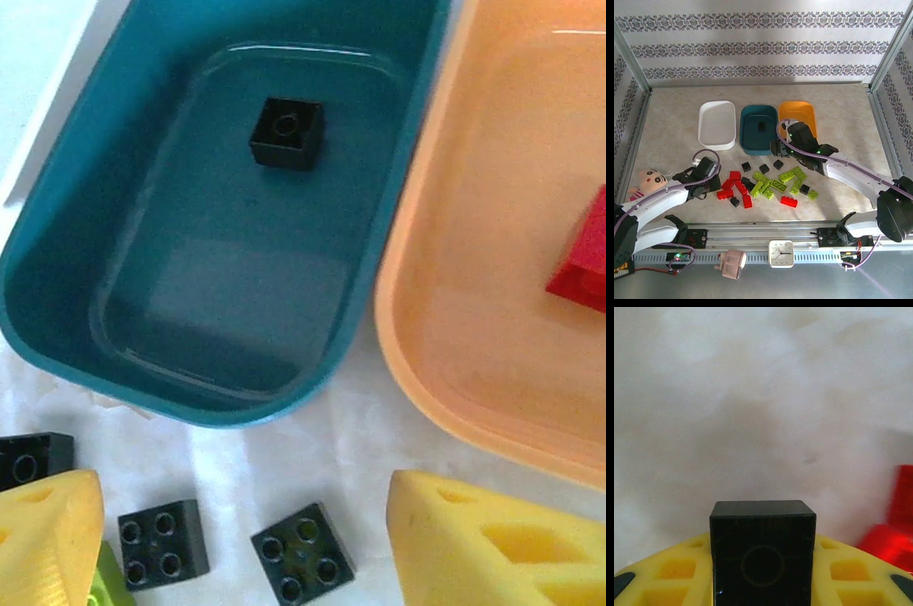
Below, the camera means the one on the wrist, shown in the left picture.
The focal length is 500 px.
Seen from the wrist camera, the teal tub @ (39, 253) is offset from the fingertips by 0.099 m left.
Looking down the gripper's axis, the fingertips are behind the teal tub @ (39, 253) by 0.161 m.
